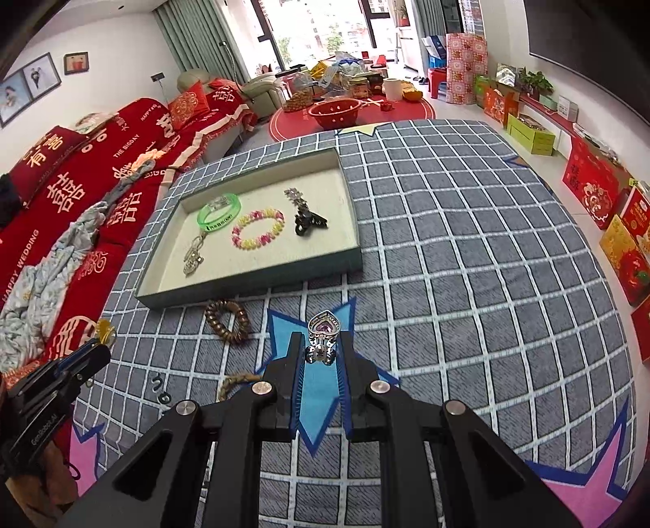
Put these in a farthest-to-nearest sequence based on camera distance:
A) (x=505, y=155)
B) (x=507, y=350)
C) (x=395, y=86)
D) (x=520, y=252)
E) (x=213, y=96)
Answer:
(x=213, y=96) → (x=395, y=86) → (x=505, y=155) → (x=520, y=252) → (x=507, y=350)

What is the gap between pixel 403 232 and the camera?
257 mm

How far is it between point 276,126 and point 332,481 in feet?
3.687

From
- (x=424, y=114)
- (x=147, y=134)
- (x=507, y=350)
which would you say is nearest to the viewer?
(x=507, y=350)

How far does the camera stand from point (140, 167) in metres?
1.056

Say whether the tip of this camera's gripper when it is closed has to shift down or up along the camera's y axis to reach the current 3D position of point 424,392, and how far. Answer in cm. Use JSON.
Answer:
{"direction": "down", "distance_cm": 5.1}

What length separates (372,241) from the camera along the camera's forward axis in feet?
0.857

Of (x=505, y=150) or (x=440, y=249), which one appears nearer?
(x=440, y=249)

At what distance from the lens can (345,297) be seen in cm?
23.1

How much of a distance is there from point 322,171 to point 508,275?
0.296 meters

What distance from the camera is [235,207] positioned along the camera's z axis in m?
0.345

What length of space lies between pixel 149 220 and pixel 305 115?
796mm

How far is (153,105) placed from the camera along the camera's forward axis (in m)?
1.492

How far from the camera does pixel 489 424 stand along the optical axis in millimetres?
131

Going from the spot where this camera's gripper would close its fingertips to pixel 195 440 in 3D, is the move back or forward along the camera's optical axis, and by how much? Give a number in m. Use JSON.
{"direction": "back", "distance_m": 0.072}

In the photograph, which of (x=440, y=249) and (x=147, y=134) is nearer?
(x=440, y=249)

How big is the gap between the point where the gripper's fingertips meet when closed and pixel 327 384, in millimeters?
78

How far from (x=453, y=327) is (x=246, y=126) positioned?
2456 millimetres

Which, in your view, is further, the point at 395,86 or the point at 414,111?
the point at 395,86

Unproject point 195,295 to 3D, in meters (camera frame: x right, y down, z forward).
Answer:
(-0.139, 0.020, 0.260)

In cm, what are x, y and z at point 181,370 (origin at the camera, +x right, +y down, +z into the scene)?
(-14.7, 10.0, 22.7)

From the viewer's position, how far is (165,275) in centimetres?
32.5

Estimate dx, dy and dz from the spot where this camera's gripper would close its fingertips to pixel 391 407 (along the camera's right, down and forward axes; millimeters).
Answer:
(21, 2, -64)

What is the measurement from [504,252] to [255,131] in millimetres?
2609

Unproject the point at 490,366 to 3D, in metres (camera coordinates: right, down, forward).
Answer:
(0.139, 0.071, 0.157)

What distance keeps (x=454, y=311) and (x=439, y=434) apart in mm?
158

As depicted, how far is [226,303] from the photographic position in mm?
251
